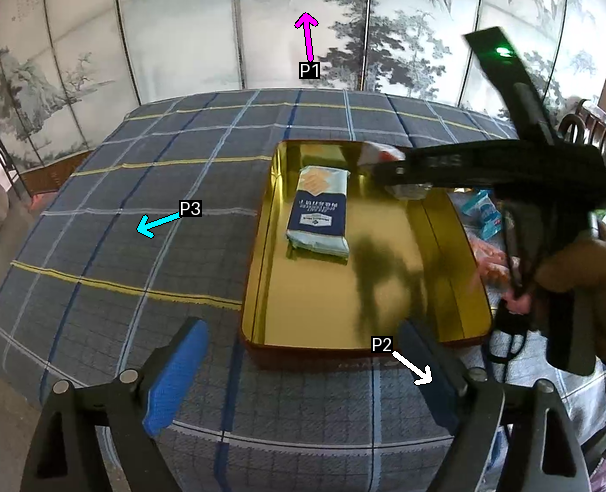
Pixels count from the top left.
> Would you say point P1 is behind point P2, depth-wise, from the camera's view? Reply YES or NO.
YES.
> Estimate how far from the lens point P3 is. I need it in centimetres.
27.5 cm.
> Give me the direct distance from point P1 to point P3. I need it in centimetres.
95.2 cm.
